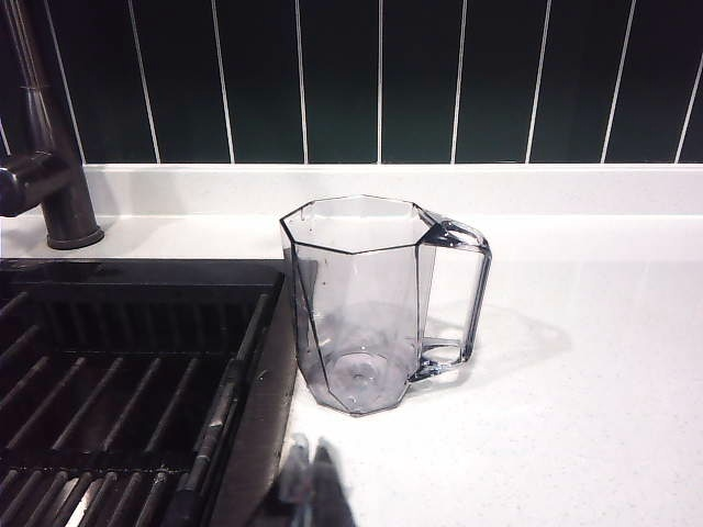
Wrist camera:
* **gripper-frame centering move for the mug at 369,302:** Right: 1.2 cm and down: 6.9 cm.
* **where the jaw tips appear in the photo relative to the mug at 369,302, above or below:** Below.
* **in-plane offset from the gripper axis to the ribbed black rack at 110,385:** Left: 18.6 cm and down: 20.2 cm.
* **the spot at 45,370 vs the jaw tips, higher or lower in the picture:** Higher.
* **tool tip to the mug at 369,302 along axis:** 14.5 cm.
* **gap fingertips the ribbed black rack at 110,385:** 34.8 cm.
